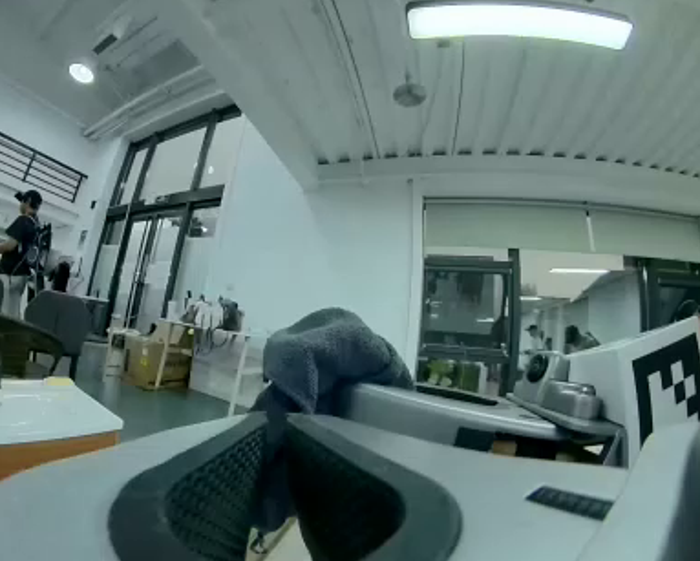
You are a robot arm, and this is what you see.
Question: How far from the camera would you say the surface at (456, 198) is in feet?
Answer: Looks like 9.5 ft.

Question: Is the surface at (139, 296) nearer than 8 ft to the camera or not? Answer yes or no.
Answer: no

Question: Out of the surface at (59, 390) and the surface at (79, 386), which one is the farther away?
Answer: It's the surface at (79, 386).

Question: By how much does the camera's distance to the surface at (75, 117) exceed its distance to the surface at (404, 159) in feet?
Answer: 3.0 ft more distance.

